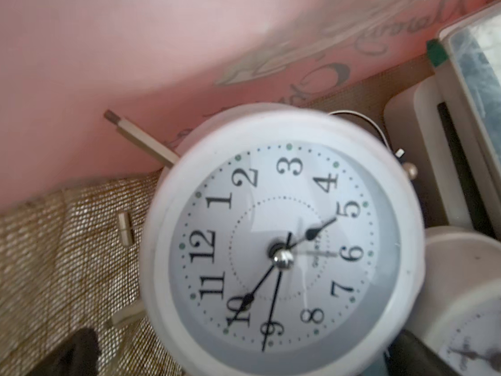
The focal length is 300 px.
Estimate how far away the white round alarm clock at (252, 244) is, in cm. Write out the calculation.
Physical size ≈ 7.9 cm
Opposite edges: (150, 206), (412, 305)
Size in the image = √((412 - 150)² + (305 - 206)²) = 280 px
Distance from the camera = focal length × physical size / size in the image = 300 × 7.9 / 280 = 8.5 cm
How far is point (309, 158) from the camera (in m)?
0.09
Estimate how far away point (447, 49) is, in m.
0.13
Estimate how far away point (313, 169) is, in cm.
8.6
